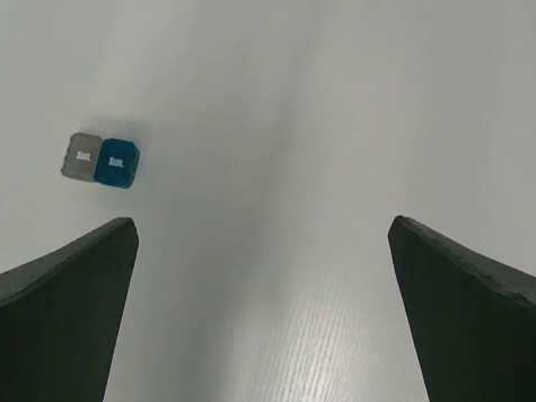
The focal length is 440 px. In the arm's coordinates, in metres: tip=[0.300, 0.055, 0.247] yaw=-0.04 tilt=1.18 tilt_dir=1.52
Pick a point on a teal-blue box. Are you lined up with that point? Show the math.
Teal-blue box: pixel (119, 159)
Where the gripper would land, going straight down: (258, 277)
Gap right in the image ≈ -0.117 m
Gap up in the image ≈ 0.093 m
Image right, in the arm's axes = (cos(yaw), sin(yaw)) = (cos(-0.04), sin(-0.04)) = (0.999, -0.040)
Image up, in the arm's axes = (-sin(yaw), cos(yaw)) = (0.040, 0.999)
Move = gap right × image right + gap up × image up = -0.117 × (0.999, -0.040) + 0.093 × (0.040, 0.999) = (-0.113, 0.098) m
Target = tip + move = (0.300, 0.055) + (-0.113, 0.098) = (0.187, 0.153) m
Distance to move = √((-0.113)² + 0.098²) = 0.150 m
Lined up (within 0.02 m)? 0.150 ≥ 0.02, so no
